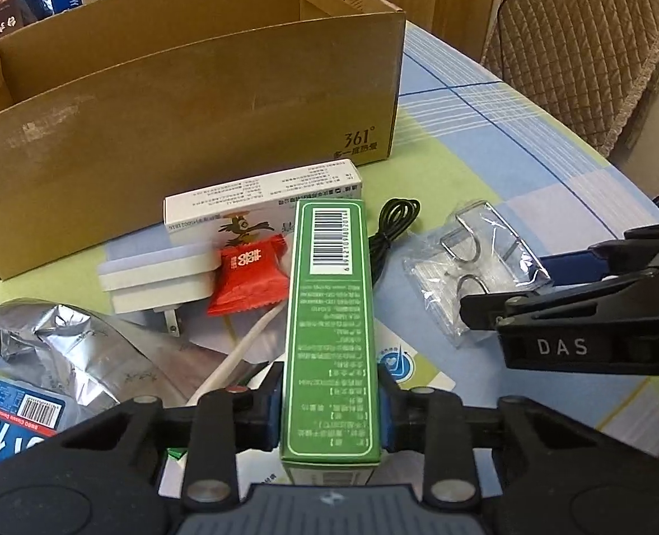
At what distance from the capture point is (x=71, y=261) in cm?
26.3

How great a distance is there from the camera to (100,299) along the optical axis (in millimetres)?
244

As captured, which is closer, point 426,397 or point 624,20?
point 426,397

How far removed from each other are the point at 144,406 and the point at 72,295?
205 millimetres

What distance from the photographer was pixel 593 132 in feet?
2.243

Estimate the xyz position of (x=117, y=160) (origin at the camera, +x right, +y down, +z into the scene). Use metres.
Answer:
(-0.131, -0.066, 0.227)

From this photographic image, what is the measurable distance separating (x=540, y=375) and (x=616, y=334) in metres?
0.119

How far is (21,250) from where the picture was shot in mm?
239

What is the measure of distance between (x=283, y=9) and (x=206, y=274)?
326mm

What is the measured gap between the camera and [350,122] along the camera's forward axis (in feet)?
0.937

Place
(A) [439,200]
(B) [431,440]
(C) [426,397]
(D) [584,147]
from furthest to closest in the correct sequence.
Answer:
1. (D) [584,147]
2. (A) [439,200]
3. (C) [426,397]
4. (B) [431,440]

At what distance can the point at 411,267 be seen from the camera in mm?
254

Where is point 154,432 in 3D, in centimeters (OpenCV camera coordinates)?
(-3.9, 3.7, 8.2)

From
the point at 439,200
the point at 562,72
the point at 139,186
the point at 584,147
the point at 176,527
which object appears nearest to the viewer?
the point at 176,527

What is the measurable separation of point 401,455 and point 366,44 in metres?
0.239

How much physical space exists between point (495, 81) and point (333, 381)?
0.449 m

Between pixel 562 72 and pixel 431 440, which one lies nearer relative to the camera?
pixel 431 440

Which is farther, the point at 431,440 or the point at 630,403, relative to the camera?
the point at 630,403

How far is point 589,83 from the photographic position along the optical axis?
2.140ft

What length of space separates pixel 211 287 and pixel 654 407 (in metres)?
0.275

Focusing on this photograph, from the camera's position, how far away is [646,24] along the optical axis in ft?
1.575

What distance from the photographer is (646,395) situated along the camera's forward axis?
19.6cm

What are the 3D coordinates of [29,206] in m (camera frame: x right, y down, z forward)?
(-0.195, -0.040, 0.218)
